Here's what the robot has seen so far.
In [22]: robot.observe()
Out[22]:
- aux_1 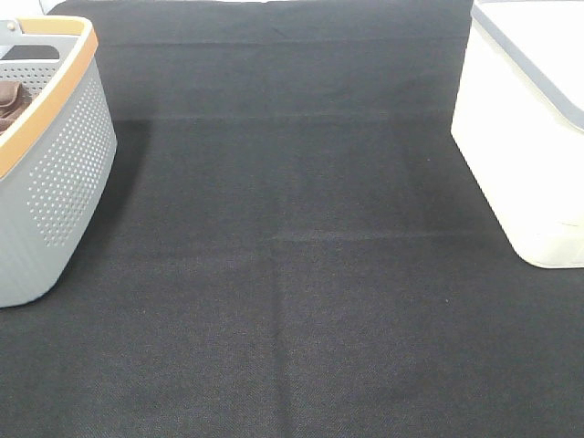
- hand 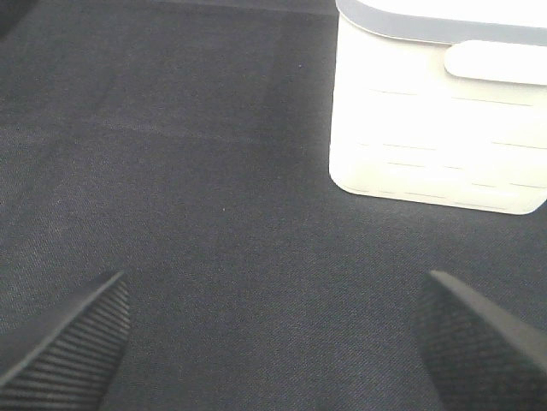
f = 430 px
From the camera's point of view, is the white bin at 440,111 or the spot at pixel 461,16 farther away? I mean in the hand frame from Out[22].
white bin at 440,111
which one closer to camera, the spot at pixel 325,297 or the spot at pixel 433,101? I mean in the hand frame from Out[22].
spot at pixel 433,101
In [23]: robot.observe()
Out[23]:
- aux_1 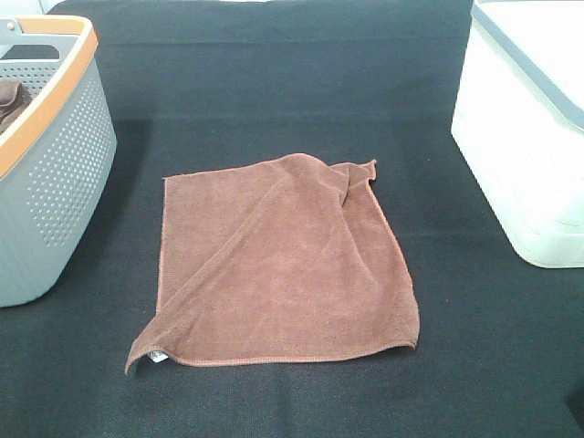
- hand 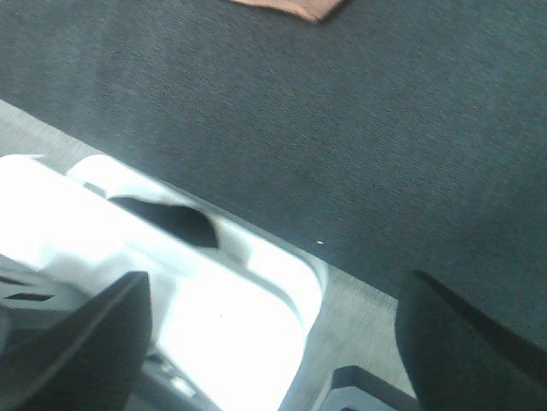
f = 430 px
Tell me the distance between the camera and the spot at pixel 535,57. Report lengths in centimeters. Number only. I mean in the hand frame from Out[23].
25.3
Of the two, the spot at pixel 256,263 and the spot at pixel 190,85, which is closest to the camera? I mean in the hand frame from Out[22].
spot at pixel 256,263
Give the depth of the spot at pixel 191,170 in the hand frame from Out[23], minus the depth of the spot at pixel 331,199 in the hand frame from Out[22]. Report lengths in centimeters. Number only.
-13.8
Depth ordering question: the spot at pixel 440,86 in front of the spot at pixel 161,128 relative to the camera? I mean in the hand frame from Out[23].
Yes
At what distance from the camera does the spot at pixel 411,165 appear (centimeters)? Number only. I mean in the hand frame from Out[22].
38.8
